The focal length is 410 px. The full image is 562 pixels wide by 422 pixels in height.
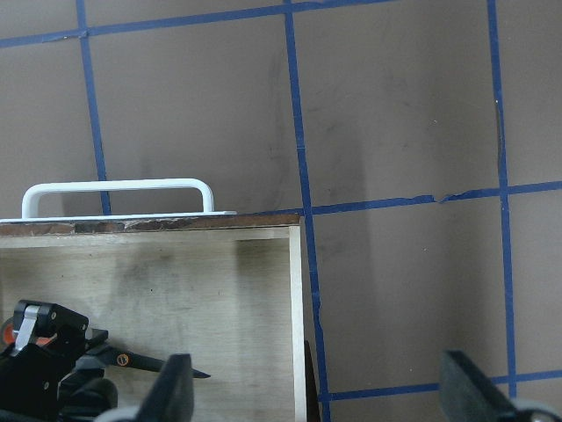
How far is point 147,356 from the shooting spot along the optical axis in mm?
380

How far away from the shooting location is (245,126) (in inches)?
19.00

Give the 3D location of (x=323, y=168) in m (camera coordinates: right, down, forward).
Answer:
(0.045, -0.048, 0.487)

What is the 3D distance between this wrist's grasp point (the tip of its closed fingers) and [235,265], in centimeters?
22.8

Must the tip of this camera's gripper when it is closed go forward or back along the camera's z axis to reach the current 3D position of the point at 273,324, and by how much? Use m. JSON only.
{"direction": "forward", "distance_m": 0.220}

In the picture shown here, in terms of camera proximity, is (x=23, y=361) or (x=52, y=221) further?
(x=52, y=221)

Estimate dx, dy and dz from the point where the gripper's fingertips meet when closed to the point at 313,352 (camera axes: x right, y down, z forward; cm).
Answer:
(2.3, 12.1, 35.0)

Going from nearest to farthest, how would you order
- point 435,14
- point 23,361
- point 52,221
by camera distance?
point 23,361 → point 52,221 → point 435,14

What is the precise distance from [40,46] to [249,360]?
0.430m

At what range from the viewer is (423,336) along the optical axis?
19.95 inches

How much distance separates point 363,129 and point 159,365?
13.21 inches

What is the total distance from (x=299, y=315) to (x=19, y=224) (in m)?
0.236

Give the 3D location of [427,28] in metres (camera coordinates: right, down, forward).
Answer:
(0.164, -0.209, 0.471)

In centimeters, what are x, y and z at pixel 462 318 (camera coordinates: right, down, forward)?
(21.9, 13.7, 50.4)

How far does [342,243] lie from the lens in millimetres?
496

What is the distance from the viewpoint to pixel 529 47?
18.62 inches

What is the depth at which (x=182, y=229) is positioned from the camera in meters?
0.318

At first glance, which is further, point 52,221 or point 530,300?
point 530,300

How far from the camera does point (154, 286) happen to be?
38.1 centimetres

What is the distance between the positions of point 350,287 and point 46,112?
0.423 metres

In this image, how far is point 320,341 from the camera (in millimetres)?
508

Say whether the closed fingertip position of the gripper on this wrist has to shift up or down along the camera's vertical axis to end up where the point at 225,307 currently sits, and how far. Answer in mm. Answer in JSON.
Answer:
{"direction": "down", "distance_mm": 32}

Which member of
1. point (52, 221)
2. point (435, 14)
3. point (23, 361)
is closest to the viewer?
point (23, 361)

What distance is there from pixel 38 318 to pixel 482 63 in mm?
513

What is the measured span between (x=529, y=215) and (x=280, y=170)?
306 millimetres

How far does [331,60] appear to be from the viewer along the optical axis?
0.475 meters

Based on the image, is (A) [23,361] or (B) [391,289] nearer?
(A) [23,361]
